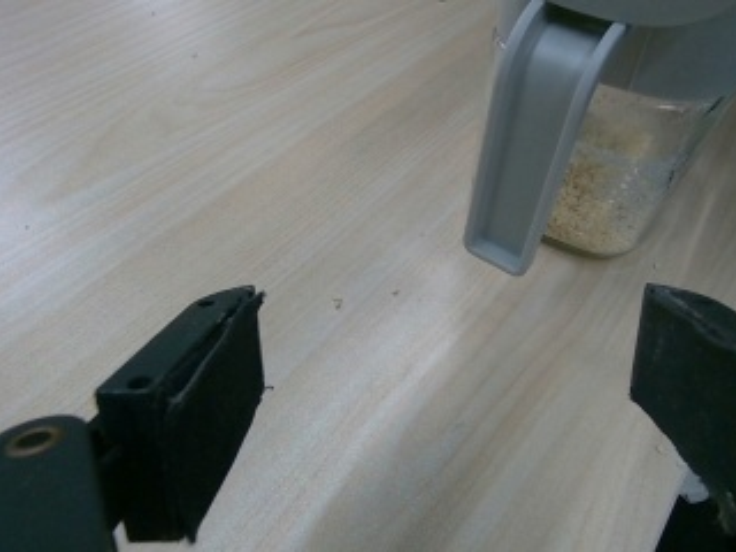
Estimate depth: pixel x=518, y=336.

about 6.4 in

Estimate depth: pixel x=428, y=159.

about 8.6 in

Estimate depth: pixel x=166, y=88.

about 10.1 in

